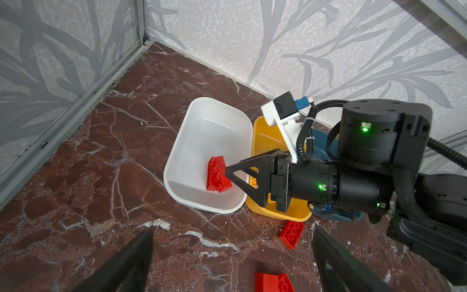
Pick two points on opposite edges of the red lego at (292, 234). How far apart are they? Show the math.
Actual size ~ 4.4 cm
Endpoints: (282, 230), (299, 237)
Apparent size = sqrt((299 - 282)**2 + (237 - 230)**2) = 18 px
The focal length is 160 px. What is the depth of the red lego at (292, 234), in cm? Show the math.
Distance = focal length * actual size / apparent size = 160 * 4.4 / 18 = 39.1 cm
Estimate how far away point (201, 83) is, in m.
0.516
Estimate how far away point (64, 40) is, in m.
0.328
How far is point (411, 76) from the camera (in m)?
0.519
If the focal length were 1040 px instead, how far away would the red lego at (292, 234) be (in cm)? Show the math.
Distance = focal length * actual size / apparent size = 1040 * 4.4 / 18 = 254.2 cm
